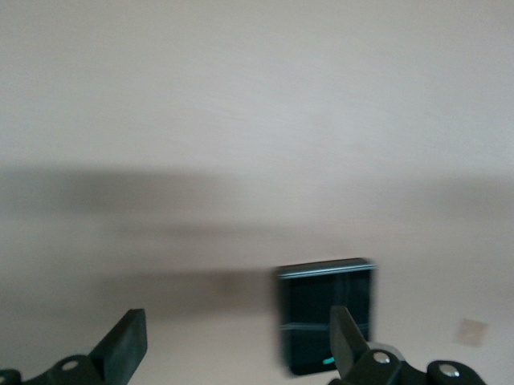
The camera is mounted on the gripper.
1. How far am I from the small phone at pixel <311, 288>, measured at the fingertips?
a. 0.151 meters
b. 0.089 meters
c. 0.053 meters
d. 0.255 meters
b. 0.089 meters
